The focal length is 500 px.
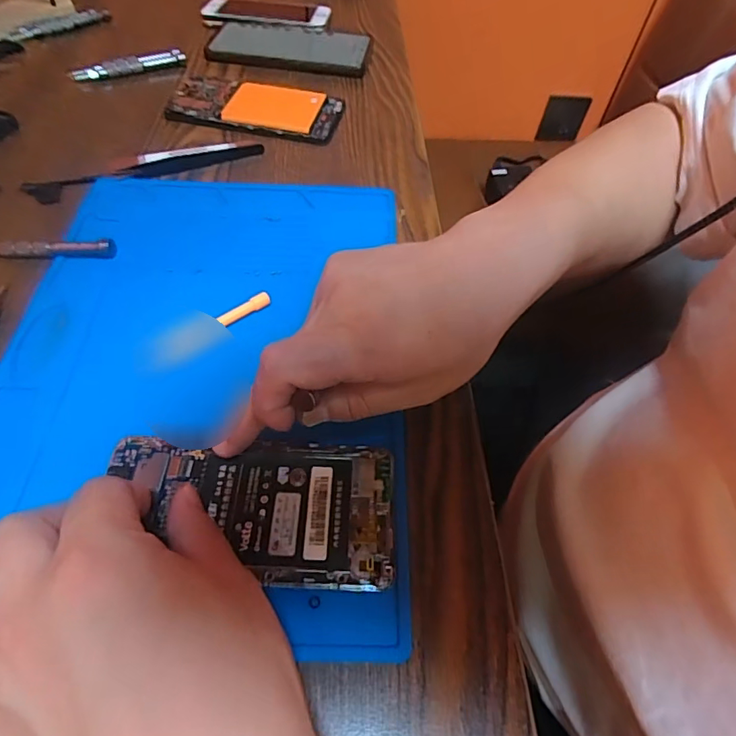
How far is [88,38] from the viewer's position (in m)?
0.542

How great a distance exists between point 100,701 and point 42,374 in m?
0.208

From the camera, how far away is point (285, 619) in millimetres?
213

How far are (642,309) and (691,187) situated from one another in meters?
0.323

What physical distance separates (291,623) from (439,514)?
0.286 feet

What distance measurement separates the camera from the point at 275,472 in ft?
0.816

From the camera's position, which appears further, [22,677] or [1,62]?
[1,62]

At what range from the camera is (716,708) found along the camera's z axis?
0.732 ft

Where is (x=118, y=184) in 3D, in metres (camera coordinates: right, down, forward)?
(-0.191, -0.140, 0.383)

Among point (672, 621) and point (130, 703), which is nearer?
point (130, 703)

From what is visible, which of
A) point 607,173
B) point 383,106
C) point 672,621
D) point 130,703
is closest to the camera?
point 130,703

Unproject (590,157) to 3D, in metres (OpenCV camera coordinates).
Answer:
(0.139, -0.131, 0.318)

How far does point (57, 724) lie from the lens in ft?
0.430

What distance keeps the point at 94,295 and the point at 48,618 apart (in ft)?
0.754

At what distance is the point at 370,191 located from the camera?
392mm

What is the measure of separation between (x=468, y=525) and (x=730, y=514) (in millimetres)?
133

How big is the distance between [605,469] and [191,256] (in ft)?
1.007

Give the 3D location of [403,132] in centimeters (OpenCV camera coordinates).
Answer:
(3.1, -20.8, 44.9)

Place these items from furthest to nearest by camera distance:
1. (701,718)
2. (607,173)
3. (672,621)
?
(607,173)
(672,621)
(701,718)

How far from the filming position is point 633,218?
323 mm

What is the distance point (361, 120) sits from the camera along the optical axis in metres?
0.459

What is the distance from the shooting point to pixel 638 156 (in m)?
0.326
